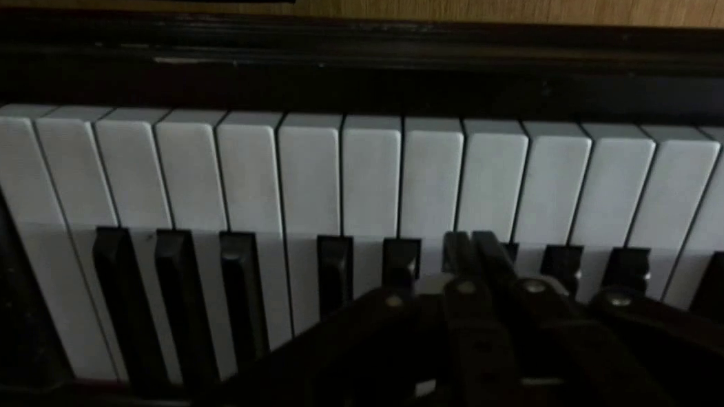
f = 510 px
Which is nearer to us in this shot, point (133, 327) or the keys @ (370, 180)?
The keys @ (370, 180)

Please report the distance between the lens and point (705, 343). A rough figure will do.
0.10 m

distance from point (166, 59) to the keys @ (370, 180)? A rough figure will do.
0.09 m

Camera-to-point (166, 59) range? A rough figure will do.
0.20 m

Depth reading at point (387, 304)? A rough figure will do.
0.12 m

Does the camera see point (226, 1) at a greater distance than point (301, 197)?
Yes

